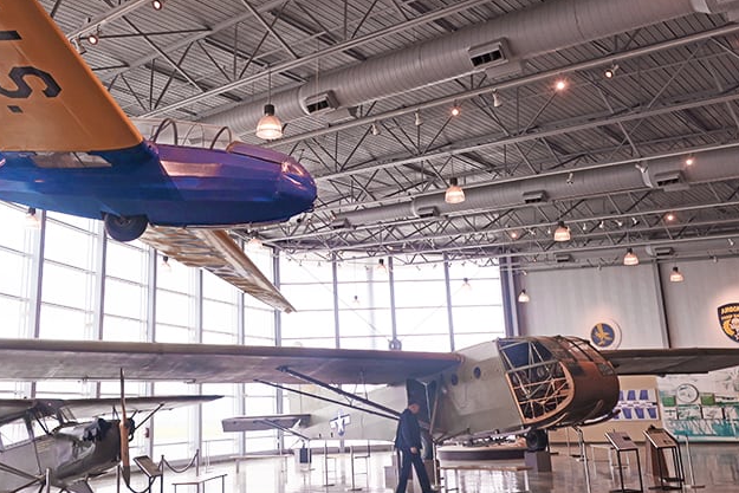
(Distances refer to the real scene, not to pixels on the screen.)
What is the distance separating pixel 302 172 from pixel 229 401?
18.9 m

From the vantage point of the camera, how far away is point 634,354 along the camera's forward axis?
1195 centimetres

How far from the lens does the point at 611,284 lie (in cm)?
2752

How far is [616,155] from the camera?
1750cm

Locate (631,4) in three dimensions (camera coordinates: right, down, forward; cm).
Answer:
(338, -314, 853)

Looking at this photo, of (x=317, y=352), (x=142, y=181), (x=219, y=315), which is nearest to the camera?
(x=142, y=181)

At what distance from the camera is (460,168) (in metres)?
18.9

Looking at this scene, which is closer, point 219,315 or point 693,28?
point 693,28

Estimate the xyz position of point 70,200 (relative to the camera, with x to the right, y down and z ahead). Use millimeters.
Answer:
(-2082, -321, 4370)

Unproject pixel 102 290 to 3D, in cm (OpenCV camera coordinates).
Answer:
(-737, 121, 1741)

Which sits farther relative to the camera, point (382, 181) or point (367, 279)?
point (367, 279)

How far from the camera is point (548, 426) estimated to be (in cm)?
947

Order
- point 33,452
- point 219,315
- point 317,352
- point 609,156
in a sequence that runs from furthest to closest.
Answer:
point 219,315
point 609,156
point 317,352
point 33,452

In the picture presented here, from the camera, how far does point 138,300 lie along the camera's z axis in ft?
63.4

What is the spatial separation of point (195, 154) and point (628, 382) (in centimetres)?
1990

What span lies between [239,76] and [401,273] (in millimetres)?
16704

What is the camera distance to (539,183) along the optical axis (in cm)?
1670

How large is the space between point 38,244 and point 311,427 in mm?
8104

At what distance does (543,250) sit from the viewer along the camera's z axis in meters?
26.1

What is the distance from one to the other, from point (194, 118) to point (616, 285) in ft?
64.6

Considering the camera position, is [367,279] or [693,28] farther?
[367,279]

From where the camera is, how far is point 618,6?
28.3ft

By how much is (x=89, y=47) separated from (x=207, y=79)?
7.91 ft
